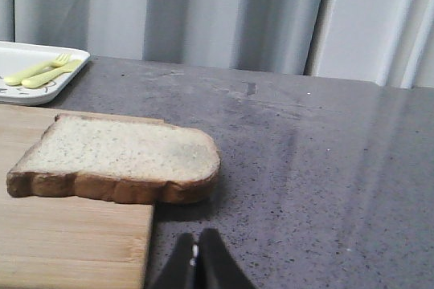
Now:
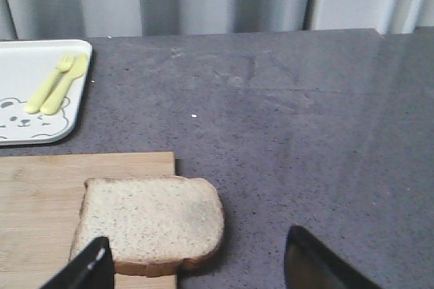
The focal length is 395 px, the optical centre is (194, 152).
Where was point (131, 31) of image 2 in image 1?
[132, 56]
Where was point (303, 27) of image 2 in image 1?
[303, 74]
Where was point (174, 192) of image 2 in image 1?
[161, 134]
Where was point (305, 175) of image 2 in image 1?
[313, 159]
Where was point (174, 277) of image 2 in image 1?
[150, 207]
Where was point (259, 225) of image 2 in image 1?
[259, 189]
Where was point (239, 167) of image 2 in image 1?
[237, 146]
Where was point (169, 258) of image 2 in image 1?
[147, 179]
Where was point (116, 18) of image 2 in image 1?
[118, 42]
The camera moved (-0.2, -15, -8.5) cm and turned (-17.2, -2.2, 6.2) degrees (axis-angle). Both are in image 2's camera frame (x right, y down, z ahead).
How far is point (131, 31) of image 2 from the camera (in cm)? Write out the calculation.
Same point in image 1: (132, 56)
Lens distortion: small
Corrected for the turn = (132, 56) rotated by (17.2, 2.2, -6.2) degrees = (122, -75)
Parallax in y = -75 - 31 = -106 px
Pixels from centre = -75 - 152 = -227 px
Depth = (focal length * move down - pixels from centre * move ahead) / parallax = (395 * (-15) - (-227) * (-8.5)) / (-106) = (-5925 - 1929.5) / (-106) = -7854.5 / (-106) = 74.1 cm
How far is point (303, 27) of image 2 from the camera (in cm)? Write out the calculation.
Same point in image 1: (303, 74)
Lens distortion: small
Corrected for the turn = (303, 74) rotated by (17.2, 2.2, -6.2) degrees = (317, -78)
Parallax in y = -78 - 27 = -105 px
Pixels from centre = -78 - 152 = -230 px
Depth = (focal length * move down - pixels from centre * move ahead) / parallax = (395 * (-15) - (-230) * (-8.5)) / (-105) = (-5925 - 1955) / (-105) = -7880 / (-105) = 75.0 cm
